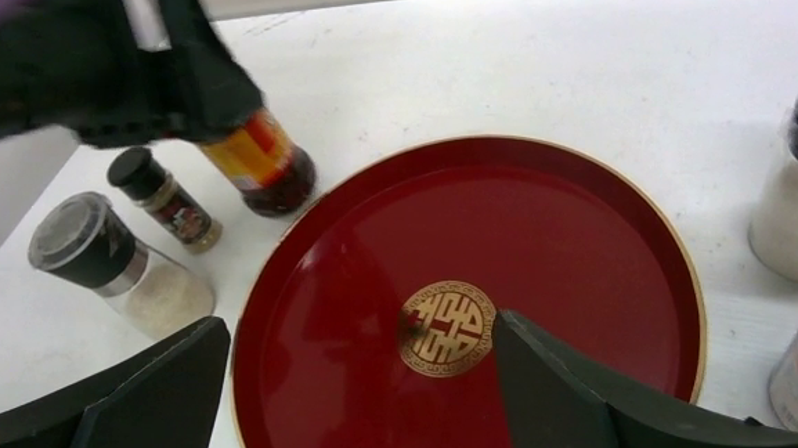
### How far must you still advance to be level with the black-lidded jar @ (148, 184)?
24.0 centimeters

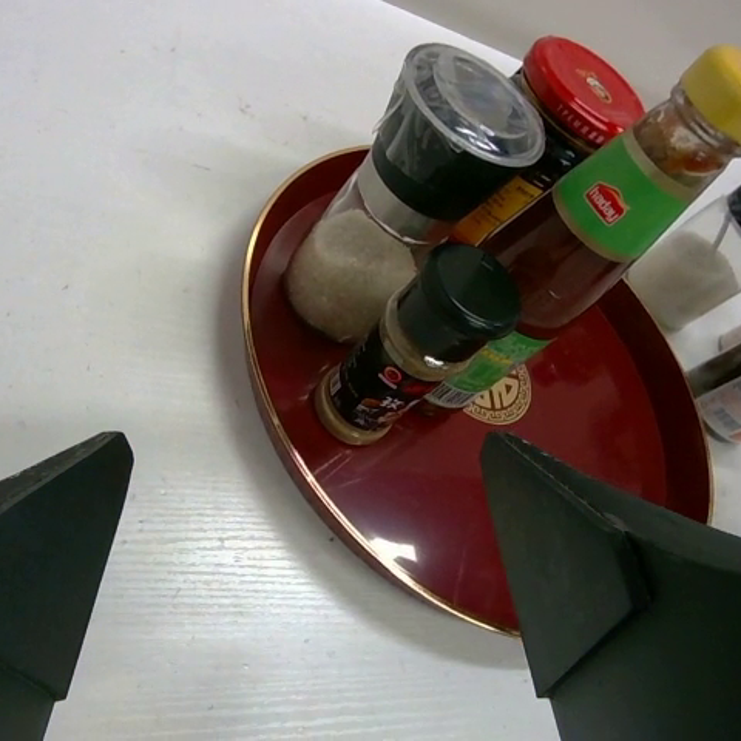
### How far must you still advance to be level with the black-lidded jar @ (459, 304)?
6.6 centimeters

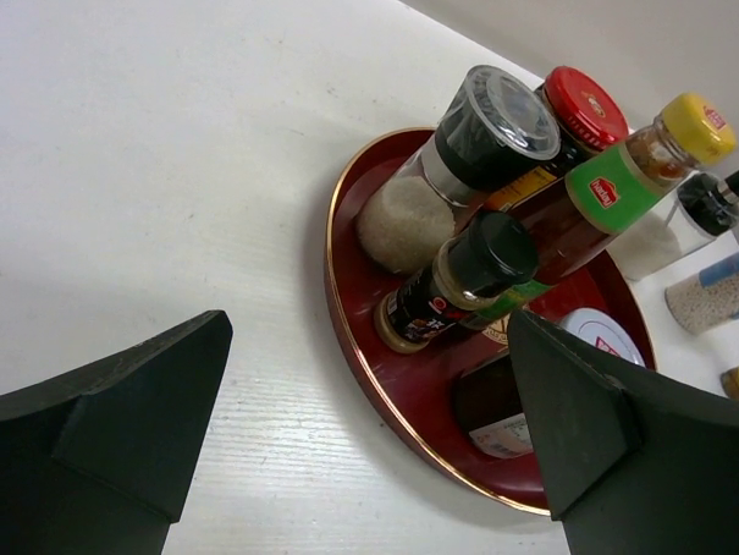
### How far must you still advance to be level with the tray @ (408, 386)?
4.6 centimeters

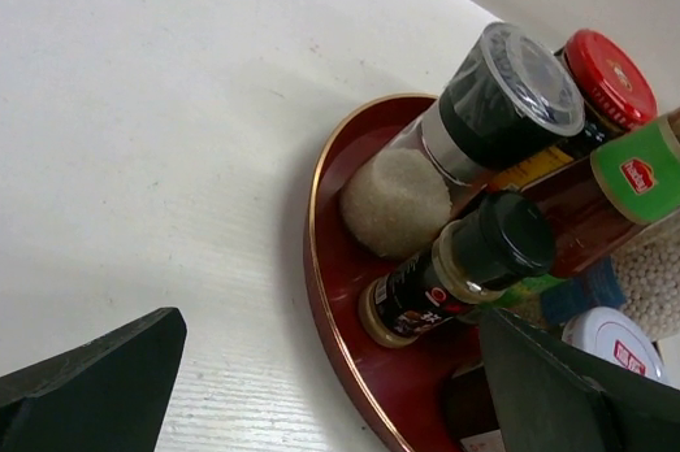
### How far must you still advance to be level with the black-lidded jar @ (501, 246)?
5.1 centimeters

